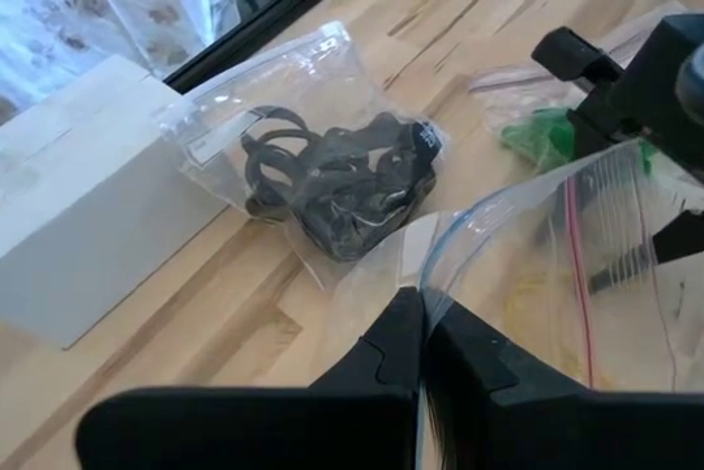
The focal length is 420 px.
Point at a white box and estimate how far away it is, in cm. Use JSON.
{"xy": [77, 206], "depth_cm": 22.3}
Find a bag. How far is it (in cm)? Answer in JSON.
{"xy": [304, 149], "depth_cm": 25.5}
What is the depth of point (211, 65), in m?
0.382
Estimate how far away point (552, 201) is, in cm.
25.2
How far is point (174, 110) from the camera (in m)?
0.243
